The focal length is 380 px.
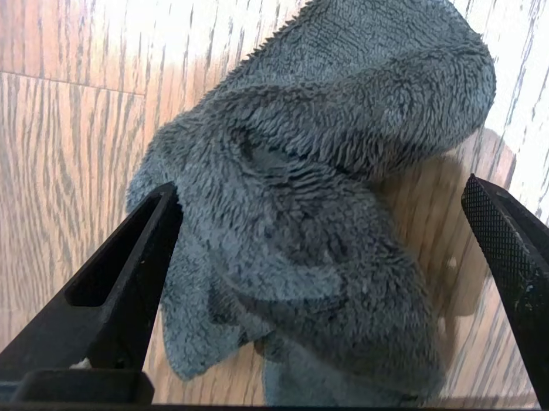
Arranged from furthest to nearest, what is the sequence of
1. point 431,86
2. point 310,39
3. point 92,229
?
point 92,229 → point 310,39 → point 431,86

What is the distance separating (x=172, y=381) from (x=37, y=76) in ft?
0.604

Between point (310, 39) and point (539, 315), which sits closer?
point (539, 315)

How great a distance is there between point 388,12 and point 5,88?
203 millimetres

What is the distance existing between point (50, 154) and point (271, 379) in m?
0.168

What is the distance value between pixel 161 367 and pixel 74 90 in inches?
6.31

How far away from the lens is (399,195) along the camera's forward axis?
0.162 m

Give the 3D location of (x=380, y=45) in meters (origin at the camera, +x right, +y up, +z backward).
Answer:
(0.038, 0.058, -0.133)

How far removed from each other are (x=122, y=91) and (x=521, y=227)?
7.13 inches

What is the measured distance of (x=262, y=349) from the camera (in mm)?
189

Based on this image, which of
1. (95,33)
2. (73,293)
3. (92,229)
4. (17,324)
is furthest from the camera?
(17,324)

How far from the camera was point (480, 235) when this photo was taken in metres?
0.114

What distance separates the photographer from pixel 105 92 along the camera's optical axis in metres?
0.192

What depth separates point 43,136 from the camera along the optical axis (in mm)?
209

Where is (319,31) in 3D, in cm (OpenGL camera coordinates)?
(1.6, 6.5, -13.8)

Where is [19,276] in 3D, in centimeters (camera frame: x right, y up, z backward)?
(-15.8, -4.4, -23.8)

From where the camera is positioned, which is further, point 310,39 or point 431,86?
point 310,39

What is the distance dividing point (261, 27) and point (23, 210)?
17.3 centimetres

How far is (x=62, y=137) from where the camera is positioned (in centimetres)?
20.6

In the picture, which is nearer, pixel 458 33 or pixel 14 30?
pixel 458 33

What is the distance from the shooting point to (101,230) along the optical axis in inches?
8.32

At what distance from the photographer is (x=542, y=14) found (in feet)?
0.437

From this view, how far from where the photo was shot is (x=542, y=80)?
0.138 m
